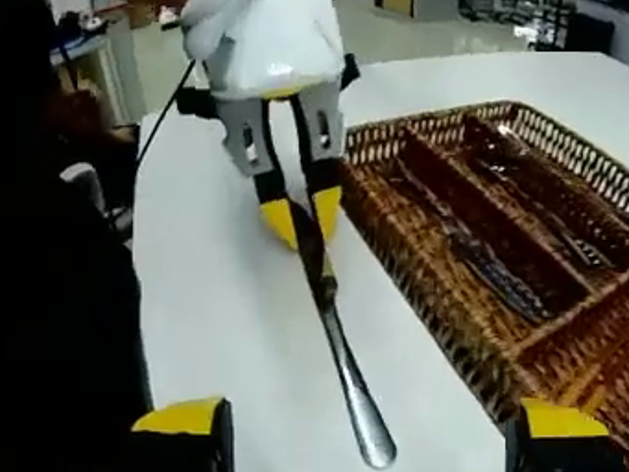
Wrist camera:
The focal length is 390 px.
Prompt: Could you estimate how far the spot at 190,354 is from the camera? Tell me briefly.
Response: Depth: 0.25 meters.

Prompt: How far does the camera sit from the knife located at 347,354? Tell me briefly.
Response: The depth is 0.24 meters.

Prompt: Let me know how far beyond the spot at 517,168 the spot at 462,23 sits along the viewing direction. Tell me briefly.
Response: Around 4.13 meters deeper.

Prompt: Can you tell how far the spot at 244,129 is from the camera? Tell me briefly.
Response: Estimated at 0.25 meters.

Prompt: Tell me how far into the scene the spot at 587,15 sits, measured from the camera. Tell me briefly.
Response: Approximately 3.14 meters.

